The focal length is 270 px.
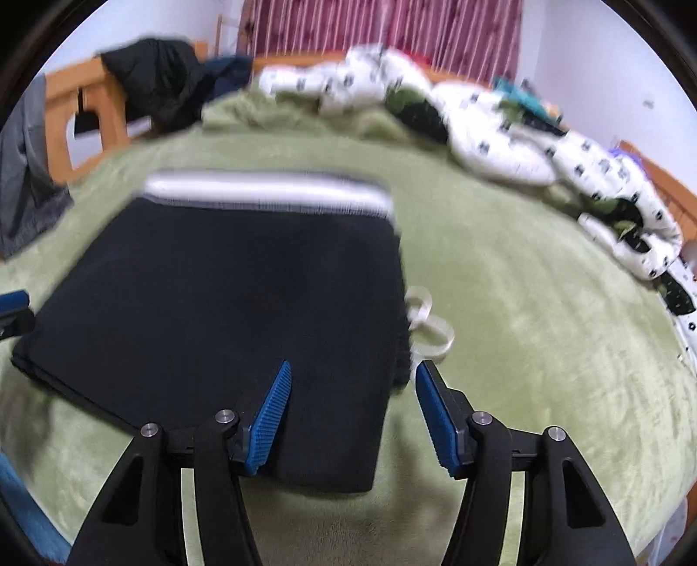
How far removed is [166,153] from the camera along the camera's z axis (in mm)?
505

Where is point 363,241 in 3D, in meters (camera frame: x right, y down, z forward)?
(0.007, -0.039, 0.186)

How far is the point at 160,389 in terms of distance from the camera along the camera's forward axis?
108mm

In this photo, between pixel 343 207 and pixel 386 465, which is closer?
pixel 386 465

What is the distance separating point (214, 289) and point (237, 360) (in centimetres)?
5.5

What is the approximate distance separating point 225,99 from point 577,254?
102.0 centimetres

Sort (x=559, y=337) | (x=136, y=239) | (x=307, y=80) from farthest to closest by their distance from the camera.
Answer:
1. (x=307, y=80)
2. (x=559, y=337)
3. (x=136, y=239)

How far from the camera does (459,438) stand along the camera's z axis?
0.218ft

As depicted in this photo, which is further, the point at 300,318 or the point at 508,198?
the point at 508,198

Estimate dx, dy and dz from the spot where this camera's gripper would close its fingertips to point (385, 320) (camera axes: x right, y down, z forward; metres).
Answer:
(0.017, -0.023, 0.023)

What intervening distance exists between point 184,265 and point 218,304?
5.3cm

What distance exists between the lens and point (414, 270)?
0.846 ft

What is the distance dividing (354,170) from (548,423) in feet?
1.471

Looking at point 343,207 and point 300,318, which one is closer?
point 300,318

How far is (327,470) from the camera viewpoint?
10.3 cm

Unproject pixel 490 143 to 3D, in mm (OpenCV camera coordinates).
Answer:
(312, -349, 483)

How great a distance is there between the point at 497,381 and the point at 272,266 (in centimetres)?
18.3

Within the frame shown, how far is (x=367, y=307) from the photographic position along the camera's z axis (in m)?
0.155

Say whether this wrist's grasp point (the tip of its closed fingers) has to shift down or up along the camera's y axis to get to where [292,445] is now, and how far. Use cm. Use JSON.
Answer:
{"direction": "down", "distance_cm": 3.2}

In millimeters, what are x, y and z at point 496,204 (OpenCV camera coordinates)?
(265, -170, 426)

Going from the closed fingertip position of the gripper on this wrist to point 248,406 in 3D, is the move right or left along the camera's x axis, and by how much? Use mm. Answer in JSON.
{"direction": "left", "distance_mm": 35}

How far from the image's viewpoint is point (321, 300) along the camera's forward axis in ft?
0.505

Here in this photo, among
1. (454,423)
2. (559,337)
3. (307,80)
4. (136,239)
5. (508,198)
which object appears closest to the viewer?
(454,423)

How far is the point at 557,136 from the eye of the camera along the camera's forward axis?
43.4 cm

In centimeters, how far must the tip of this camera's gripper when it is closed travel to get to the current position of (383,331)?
3.1

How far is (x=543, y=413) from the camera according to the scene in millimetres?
157

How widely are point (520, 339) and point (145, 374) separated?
0.284m
